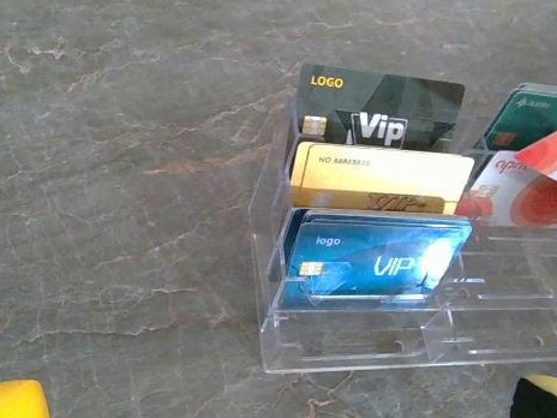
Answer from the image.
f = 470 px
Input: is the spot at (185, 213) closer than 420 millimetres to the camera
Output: Yes
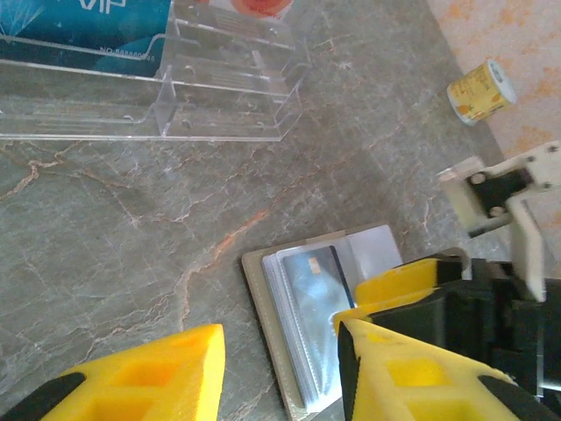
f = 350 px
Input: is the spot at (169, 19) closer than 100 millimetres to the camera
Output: No
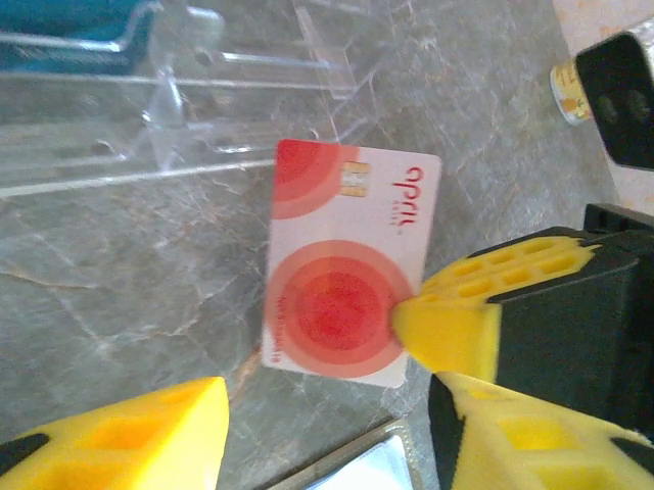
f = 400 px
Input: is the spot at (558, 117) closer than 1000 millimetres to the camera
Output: Yes
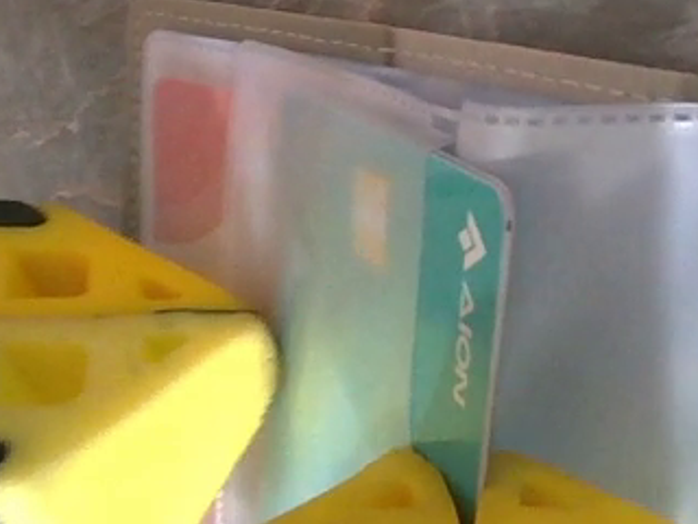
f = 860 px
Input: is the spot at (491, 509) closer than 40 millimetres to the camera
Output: No
